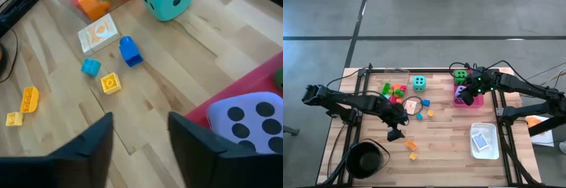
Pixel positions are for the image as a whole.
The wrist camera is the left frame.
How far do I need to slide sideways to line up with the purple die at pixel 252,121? With respect to the gripper tips, the lateral displacement of the purple die at pixel 252,121 is 5.0 inches to the right.
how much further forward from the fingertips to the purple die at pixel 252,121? The approach depth from the fingertips to the purple die at pixel 252,121 is about 2.7 inches.
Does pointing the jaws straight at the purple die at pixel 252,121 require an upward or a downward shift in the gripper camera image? In the gripper's camera frame, the direction toward the purple die at pixel 252,121 is down.
